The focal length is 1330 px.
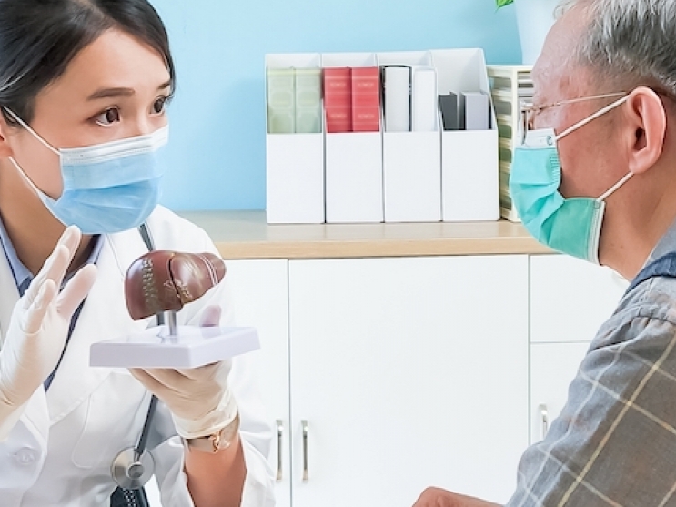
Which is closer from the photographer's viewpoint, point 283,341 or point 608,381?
point 608,381

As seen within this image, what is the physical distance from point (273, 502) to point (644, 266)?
60 centimetres

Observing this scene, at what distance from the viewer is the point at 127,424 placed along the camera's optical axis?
1649 millimetres

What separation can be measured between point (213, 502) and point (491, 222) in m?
1.36

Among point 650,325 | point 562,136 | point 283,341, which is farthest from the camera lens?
point 283,341

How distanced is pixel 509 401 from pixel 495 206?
0.42m

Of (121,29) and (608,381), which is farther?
(121,29)

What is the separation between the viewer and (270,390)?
8.43 feet

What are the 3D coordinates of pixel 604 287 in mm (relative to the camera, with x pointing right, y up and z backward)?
(518, -67, -2655)

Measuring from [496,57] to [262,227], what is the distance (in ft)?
2.42

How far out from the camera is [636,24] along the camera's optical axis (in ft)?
4.22

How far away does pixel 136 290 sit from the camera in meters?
1.38

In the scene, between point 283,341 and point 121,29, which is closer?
point 121,29

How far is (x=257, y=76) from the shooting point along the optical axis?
9.85 ft

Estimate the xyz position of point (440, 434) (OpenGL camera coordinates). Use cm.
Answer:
(20, -36, -264)

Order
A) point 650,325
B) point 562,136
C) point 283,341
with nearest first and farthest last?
point 650,325, point 562,136, point 283,341

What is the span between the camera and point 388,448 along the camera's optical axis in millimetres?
2629

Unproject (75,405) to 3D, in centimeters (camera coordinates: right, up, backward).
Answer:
(-32, -18, -159)

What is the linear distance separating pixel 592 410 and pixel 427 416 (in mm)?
1558

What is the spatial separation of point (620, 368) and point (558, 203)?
1.25ft

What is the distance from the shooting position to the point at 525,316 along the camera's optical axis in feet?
8.64

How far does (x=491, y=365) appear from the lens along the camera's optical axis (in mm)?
2638

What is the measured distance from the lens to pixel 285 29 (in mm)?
2991
